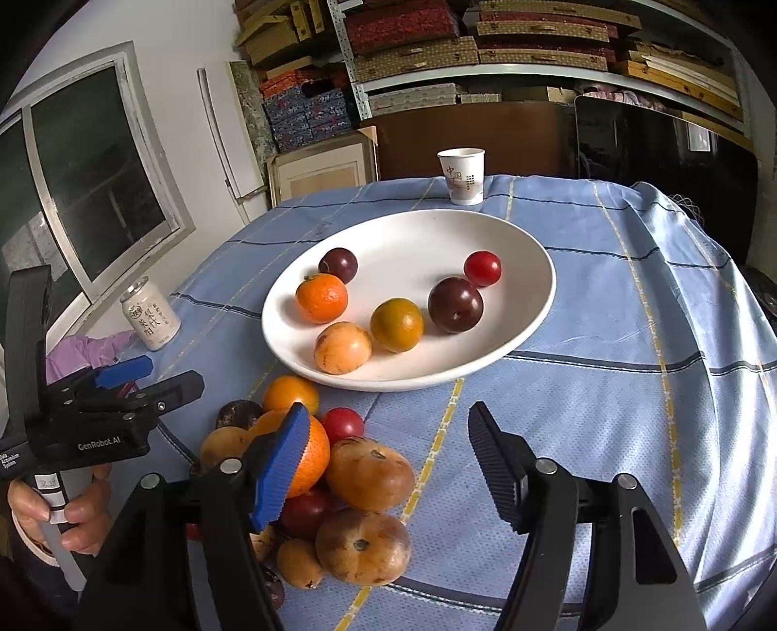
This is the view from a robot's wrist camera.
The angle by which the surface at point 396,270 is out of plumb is 90°.
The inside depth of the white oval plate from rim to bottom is 33 millimeters.
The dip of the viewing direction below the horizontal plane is 39°.
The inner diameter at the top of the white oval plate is 249 millimeters.
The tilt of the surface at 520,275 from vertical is 54°.
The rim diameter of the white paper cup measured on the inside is 58 millimeters.
